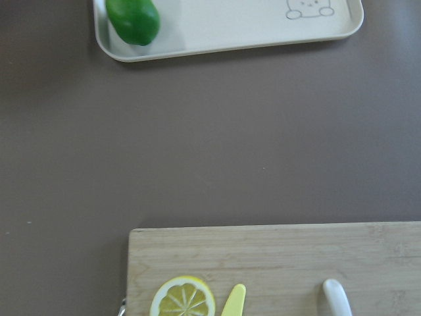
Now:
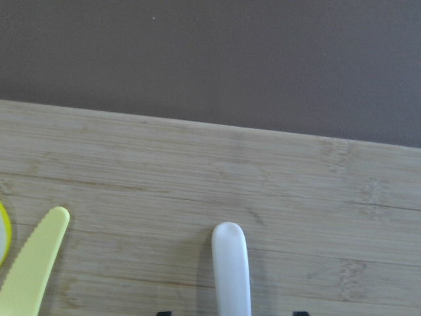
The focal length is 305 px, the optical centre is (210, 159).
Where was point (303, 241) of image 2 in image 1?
[369, 283]
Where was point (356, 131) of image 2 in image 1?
[382, 216]
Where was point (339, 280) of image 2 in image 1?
[392, 303]
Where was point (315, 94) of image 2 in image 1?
[356, 198]
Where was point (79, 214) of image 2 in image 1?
[249, 287]
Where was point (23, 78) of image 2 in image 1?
[197, 211]
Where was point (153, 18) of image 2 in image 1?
[263, 167]
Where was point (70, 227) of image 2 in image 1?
[246, 295]
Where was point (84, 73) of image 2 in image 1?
[230, 203]
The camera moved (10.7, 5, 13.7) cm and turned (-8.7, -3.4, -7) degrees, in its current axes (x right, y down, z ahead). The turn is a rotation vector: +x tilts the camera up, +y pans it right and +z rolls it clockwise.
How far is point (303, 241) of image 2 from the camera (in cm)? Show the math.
In image 1: (369, 283)
Lens distortion: small
With the camera's turn undone = (369, 283) rotated by (8.7, 3.4, 7) degrees = (370, 254)
Parallax in x = 370 − 303 = 67 px
Pixels from centre = 370 − 210 = 160 px
Depth = (focal length × move right − pixels from centre × move ahead) / parallax = (305 × 10.7 − 160 × 13.7) / 67 = (3263.5 − 2192) / 67 = 1071.5 / 67 = 16.0 cm
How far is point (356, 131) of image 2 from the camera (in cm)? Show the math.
In image 1: (382, 216)
Lens distortion: small
With the camera's turn undone = (382, 216) rotated by (8.7, 3.4, 7) degrees = (397, 192)
Parallax in y = 192 − 131 = 61 px
Pixels from centre = 192 − 159 = 33 px
Depth = (focal length × move down − pixels from centre × move ahead) / parallax = (305 × 5 − 33 × 13.7) / 61 = (1525 − 452.1) / 61 = 1072.9 / 61 = 17.6 cm
